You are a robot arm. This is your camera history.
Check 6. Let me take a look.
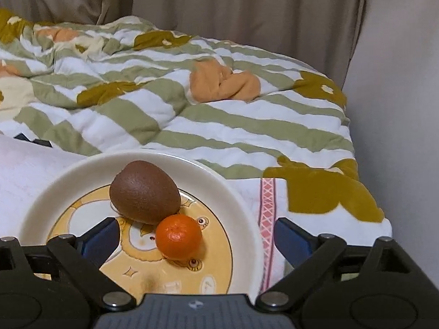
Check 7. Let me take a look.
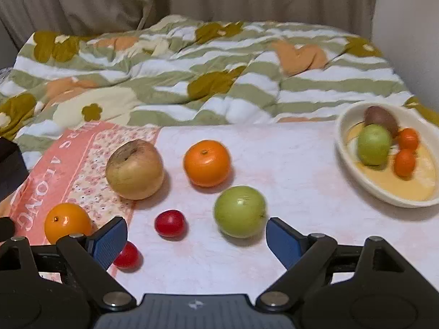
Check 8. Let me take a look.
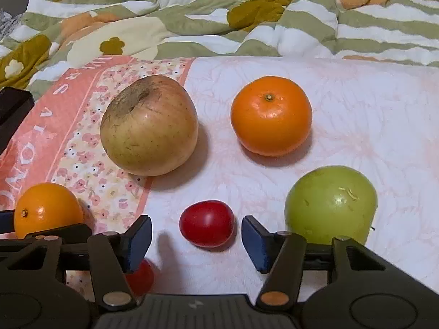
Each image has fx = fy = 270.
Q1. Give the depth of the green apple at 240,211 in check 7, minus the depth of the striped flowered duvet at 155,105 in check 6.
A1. -40.0 cm

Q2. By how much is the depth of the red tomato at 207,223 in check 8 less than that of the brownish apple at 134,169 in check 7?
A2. 13.4 cm

